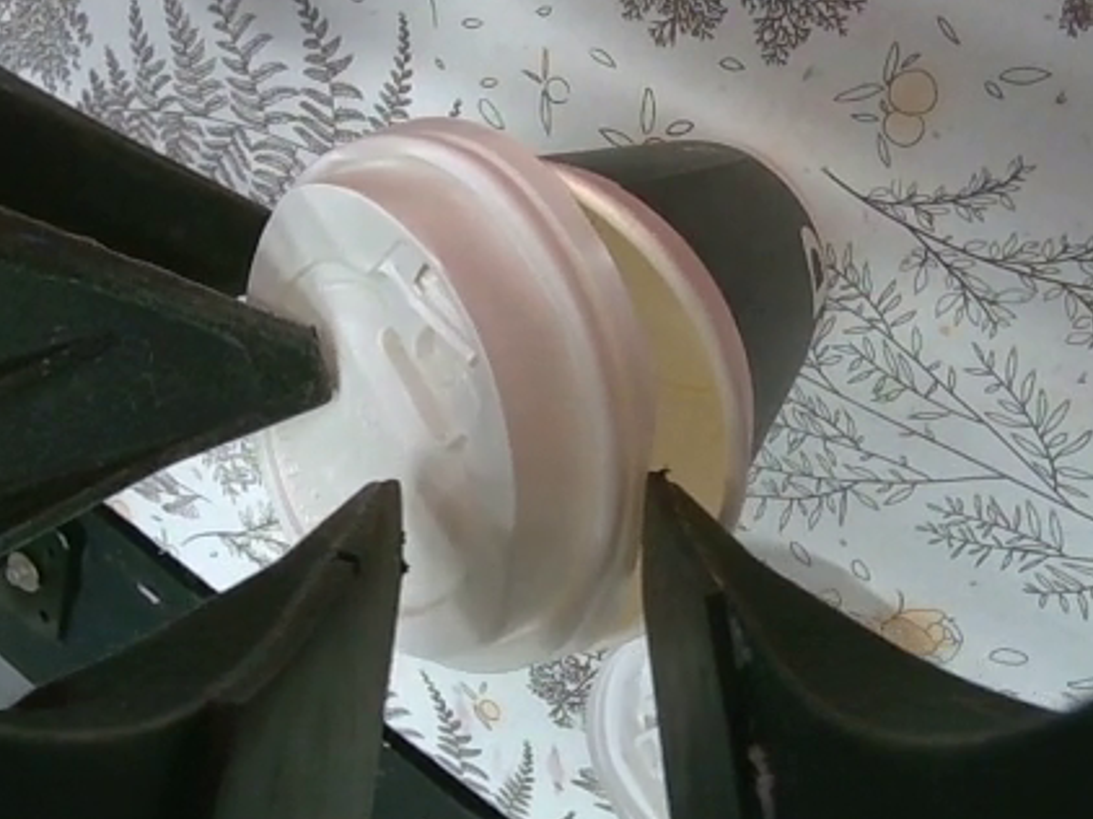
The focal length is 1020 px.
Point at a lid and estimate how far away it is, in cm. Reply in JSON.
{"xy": [462, 294], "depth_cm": 13.1}
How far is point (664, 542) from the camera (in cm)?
12.2
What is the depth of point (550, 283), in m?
0.13
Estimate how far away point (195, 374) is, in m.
0.15
